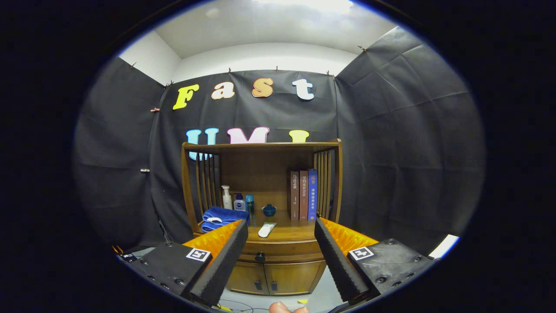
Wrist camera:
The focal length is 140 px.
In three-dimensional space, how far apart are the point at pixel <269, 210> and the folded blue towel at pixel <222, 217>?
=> roughly 0.239 m
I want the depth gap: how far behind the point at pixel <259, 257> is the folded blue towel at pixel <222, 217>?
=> roughly 0.112 m
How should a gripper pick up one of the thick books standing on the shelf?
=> Grip it firmly by its spine and pull it straight out, taking care not to topple the books beside it.
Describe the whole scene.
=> A wooden cabinet stands against black fabric hung on the walls, with colourful letters above it. Its open shelf holds some bottles, a blue cloth, a few thick books and a pale, narrow object near the front edge. Two gripper jaws with black-and-white markers reach in from the bottom of the view.
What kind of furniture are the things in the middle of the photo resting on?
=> They are resting on a brown wooden cabinet with an open shelf.
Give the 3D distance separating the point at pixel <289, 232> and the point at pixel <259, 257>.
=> roughly 0.165 m
